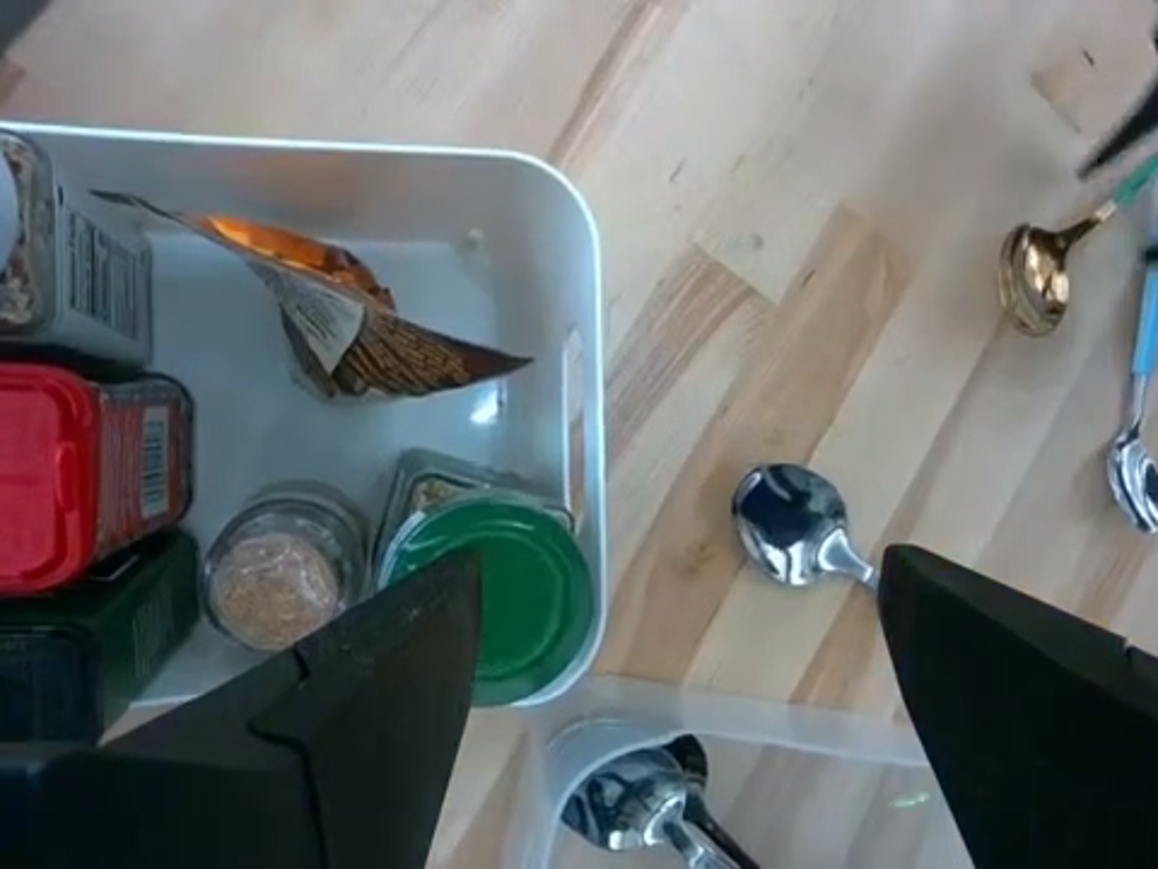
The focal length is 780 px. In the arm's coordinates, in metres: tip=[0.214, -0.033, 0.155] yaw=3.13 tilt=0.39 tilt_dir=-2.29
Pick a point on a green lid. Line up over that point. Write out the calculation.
Green lid: pixel (539, 590)
Going straight down, the gripper lands at: (523, 477)
Offset right in the picture ≈ -0.011 m (as if seen from straight overhead; perspective puts the point's pixel right of the landing spot)
Offset up in the picture ≈ -0.014 m
Picture right, in the arm's axes = (cos(yaw), sin(yaw)) = (cos(3.13), sin(3.13)) = (-1.000, 0.012)
Picture up, in the arm's axes = (-sin(yaw), cos(yaw)) = (-0.012, -1.000)
Move = offset right × picture right + offset up × picture up = -0.011 × (-1.000, 0.012) + (-0.014) × (-0.012, -1.000) = (0.011, 0.014) m
Target = tip + move = (0.214, -0.033) + (0.011, 0.014) = (0.225, -0.019) m
Distance to move = √(0.011² + 0.014²) = 0.018 m
Lined up already (within 0.02 m)? 0.018 < 0.02, so yes
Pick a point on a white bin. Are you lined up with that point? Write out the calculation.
White bin: pixel (469, 225)
Going straight down, the gripper lands at: (523, 477)
Offset right in the picture ≈ -0.018 m
Offset up in the picture ≈ 0.080 m
Picture right, in the arm's axes = (cos(yaw), sin(yaw)) = (cos(3.13), sin(3.13)) = (-1.000, 0.012)
Picture up, in the arm's axes = (-sin(yaw), cos(yaw)) = (-0.012, -1.000)
Move = offset right × picture right + offset up × picture up = -0.018 × (-1.000, 0.012) + 0.080 × (-0.012, -1.000) = (0.017, -0.080) m
Target = tip + move = (0.214, -0.033) + (0.017, -0.080) = (0.231, -0.113) m
Distance to move = √(0.017² + (-0.080)²) = 0.082 m
Lined up (within 0.02 m)? 0.082 ≥ 0.02, so no
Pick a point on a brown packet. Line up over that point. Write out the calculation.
Brown packet: pixel (367, 351)
Going straight down, the gripper lands at: (523, 477)
Offset right in the picture ≈ -0.046 m
Offset up in the picture ≈ 0.037 m
Picture right, in the arm's axes = (cos(yaw), sin(yaw)) = (cos(3.13), sin(3.13)) = (-1.000, 0.012)
Picture up, in the arm's axes = (-sin(yaw), cos(yaw)) = (-0.012, -1.000)
Move = offset right × picture right + offset up × picture up = -0.046 × (-1.000, 0.012) + 0.037 × (-0.012, -1.000) = (0.046, -0.038) m
Target = tip + move = (0.214, -0.033) + (0.046, -0.038) = (0.260, -0.071) m
Distance to move = √(0.046² + (-0.038)²) = 0.060 m
Lined up already (within 0.02 m)? 0.060 ≥ 0.02, so no
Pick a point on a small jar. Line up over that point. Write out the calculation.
Small jar: pixel (285, 570)
Going straight down, the gripper lands at: (523, 477)
Offset right in the picture ≈ -0.068 m
Offset up in the picture ≈ -0.018 m
Picture right, in the arm's axes = (cos(yaw), sin(yaw)) = (cos(3.13), sin(3.13)) = (-1.000, 0.012)
Picture up, in the arm's axes = (-sin(yaw), cos(yaw)) = (-0.012, -1.000)
Move = offset right × picture right + offset up × picture up = -0.068 × (-1.000, 0.012) + (-0.018) × (-0.012, -1.000) = (0.068, 0.017) m
Target = tip + move = (0.214, -0.033) + (0.068, 0.017) = (0.282, -0.016) m
Distance to move = √(0.068² + 0.017²) = 0.070 m
Lined up already (within 0.02 m)? 0.070 ≥ 0.02, so no
